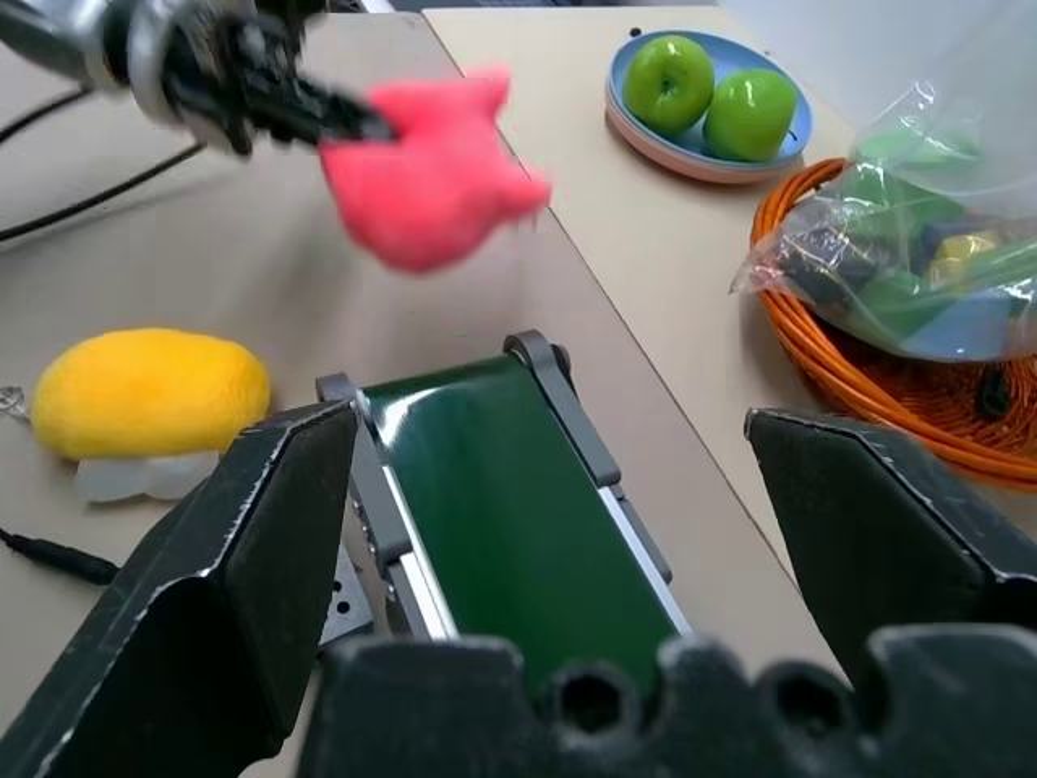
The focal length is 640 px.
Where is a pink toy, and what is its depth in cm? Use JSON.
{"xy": [418, 198], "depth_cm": 28.2}
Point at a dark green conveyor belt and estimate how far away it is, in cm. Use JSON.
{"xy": [538, 571], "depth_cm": 26.2}
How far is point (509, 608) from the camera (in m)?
0.250
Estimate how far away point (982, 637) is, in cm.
5.0
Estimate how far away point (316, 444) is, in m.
0.082
